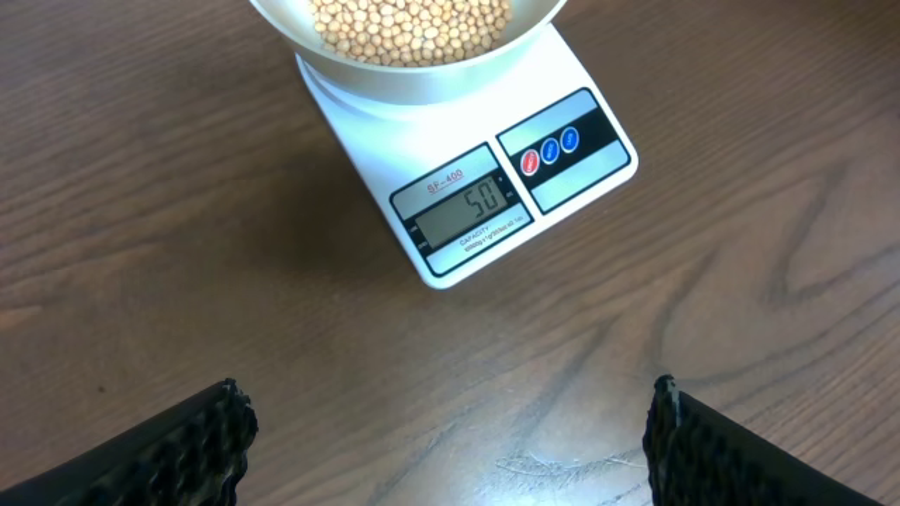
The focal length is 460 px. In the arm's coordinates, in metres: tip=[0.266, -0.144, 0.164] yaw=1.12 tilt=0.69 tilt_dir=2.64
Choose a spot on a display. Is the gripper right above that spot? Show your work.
Display: at (480, 201)
Spot straight below the gripper: (438, 381)
Error right in the picture ≈ 0.022 m
Error up in the picture ≈ 0.103 m
Picture right, in the arm's axes = (cos(yaw), sin(yaw)) = (cos(1.12), sin(1.12)) = (0.436, 0.900)
Picture up, in the arm's axes = (-sin(yaw), cos(yaw)) = (-0.900, 0.436)
Move = error right × picture right + error up × picture up = 0.022 × (0.436, 0.900) + 0.103 × (-0.900, 0.436) = (-0.083, 0.065) m
Goal = tip + move = (0.266, -0.144) + (-0.083, 0.065) = (0.183, -0.079) m
Distance to move = √((-0.083)² + 0.065²) = 0.105 m
Lined up (within 0.02 m)? 0.105 ≥ 0.02, so no
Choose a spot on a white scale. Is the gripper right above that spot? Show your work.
White scale: at (483, 163)
Spot straight below the gripper: (438, 381)
Error right in the picture ≈ 0.024 m
Error up in the picture ≈ 0.126 m
Picture right, in the arm's axes = (cos(yaw), sin(yaw)) = (cos(1.12), sin(1.12)) = (0.436, 0.900)
Picture up, in the arm's axes = (-sin(yaw), cos(yaw)) = (-0.900, 0.436)
Move = error right × picture right + error up × picture up = 0.024 × (0.436, 0.900) + 0.126 × (-0.900, 0.436) = (-0.103, 0.077) m
Goal = tip + move = (0.266, -0.144) + (-0.103, 0.077) = (0.163, -0.067) m
Distance to move = √((-0.103)² + 0.077²) = 0.129 m
Lined up (within 0.02 m)? 0.129 ≥ 0.02, so no
